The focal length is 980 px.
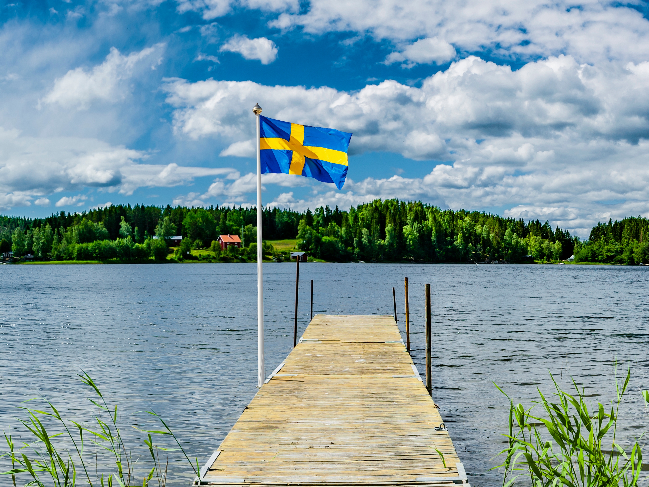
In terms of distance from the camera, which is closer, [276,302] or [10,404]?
[10,404]

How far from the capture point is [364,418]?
10.3 m

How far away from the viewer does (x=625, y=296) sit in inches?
1978

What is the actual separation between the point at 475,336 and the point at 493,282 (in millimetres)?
51536

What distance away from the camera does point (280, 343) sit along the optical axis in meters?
26.8

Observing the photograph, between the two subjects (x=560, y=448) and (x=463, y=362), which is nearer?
(x=560, y=448)

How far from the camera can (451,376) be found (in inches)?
728

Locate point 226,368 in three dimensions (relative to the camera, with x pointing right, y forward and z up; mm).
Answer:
(-1855, 20255, -2522)

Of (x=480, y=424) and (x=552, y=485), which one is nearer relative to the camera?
(x=552, y=485)

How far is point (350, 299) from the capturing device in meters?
56.1

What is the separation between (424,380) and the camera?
663 inches

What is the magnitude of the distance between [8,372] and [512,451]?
55.5 ft

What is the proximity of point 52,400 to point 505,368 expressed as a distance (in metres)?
8.18

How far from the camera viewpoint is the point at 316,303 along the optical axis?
52351mm

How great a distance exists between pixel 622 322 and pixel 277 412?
22.7m

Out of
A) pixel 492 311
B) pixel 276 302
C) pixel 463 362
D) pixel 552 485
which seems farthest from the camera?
pixel 276 302

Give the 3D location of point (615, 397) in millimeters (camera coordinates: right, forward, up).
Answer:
(4468, 14430, -2363)

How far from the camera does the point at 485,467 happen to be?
34.5 ft

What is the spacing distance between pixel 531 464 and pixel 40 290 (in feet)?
218

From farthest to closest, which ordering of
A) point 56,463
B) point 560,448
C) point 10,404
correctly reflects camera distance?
point 10,404 > point 56,463 > point 560,448

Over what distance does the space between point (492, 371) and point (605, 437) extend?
7.84m

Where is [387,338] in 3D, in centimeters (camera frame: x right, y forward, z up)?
(132, 1942, -189)

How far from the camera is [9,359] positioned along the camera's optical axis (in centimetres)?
2318
